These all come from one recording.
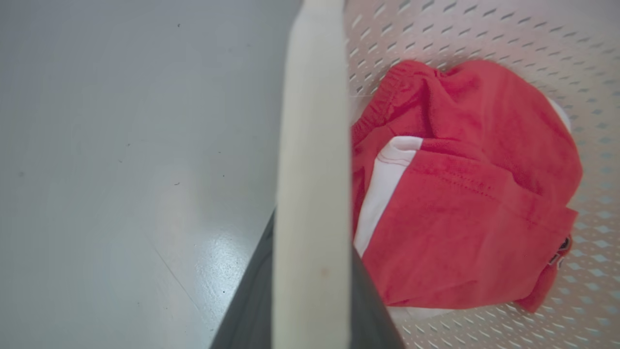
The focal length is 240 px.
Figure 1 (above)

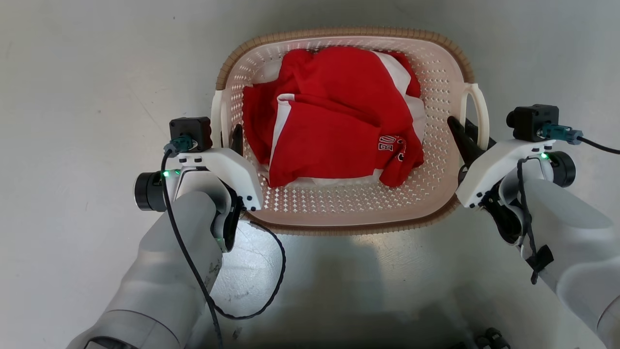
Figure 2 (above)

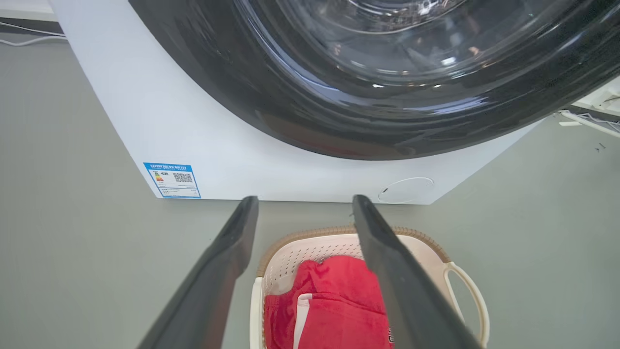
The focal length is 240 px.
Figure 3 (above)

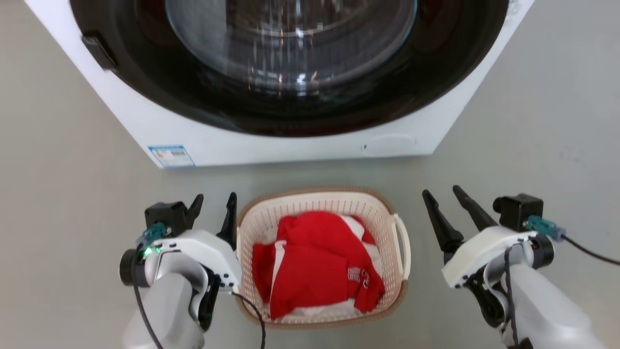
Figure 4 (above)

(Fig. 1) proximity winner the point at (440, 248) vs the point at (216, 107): point at (440, 248)
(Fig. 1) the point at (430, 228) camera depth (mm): 129
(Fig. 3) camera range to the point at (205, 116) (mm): 269
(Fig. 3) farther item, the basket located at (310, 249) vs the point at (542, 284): point at (542, 284)
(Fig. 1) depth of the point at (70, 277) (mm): 159
